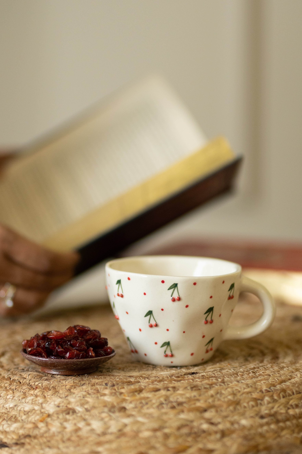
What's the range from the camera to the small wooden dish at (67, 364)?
47.0 centimeters, roughly.
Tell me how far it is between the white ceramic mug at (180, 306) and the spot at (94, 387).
approx 8.1 centimeters
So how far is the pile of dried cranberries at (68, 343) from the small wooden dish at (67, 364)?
Best guess: 1.4 centimeters.
